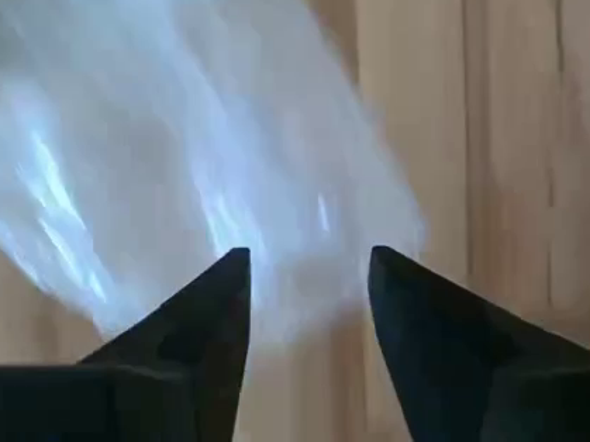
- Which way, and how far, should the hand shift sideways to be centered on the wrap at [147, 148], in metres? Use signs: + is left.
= 0.082
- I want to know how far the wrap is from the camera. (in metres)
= 0.259
